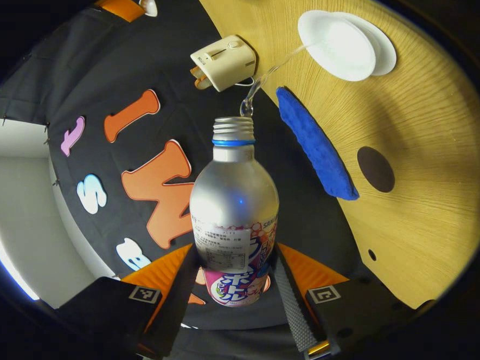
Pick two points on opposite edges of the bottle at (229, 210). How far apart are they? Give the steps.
Actual size ~ 5.7 cm
Edge pixels: (189, 206), (277, 216)
Apparent size = sqrt((277 - 189)**2 + (216 - 206)**2) = 89 px
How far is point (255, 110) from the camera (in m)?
0.568
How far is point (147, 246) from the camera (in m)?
0.662
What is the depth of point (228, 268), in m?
0.105
